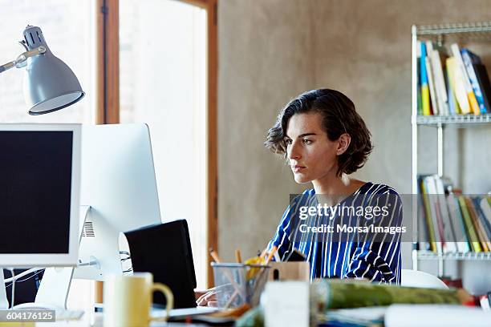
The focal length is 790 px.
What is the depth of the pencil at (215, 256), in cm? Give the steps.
Opposite edges: (210, 247), (218, 263)
Actual size across the view ≈ 3.5 cm
Apparent size = √((218 - 210)² + (263 - 247)²) = 18 px
Depth = focal length × actual size / apparent size = 790 × 3.5 / 18 = 153.6 cm
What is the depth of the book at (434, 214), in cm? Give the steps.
Opposite edges: (427, 176), (439, 253)
Actual size across the view ≈ 35.4 cm
Apparent size = √((439 - 427)² + (253 - 176)²) = 78 px
Depth = focal length × actual size / apparent size = 790 × 35.4 / 78 = 358.5 cm
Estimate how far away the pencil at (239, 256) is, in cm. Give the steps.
Opposite edges: (237, 249), (239, 263)
Actual size across the view ≈ 2.8 cm
Apparent size = √((239 - 237)² + (263 - 249)²) = 14 px
Depth = focal length × actual size / apparent size = 790 × 2.8 / 14 = 158.0 cm
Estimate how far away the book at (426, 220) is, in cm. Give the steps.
Opposite edges: (422, 181), (425, 249)
Actual size across the view ≈ 31.3 cm
Apparent size = √((425 - 422)² + (249 - 181)²) = 68 px
Depth = focal length × actual size / apparent size = 790 × 31.3 / 68 = 363.6 cm
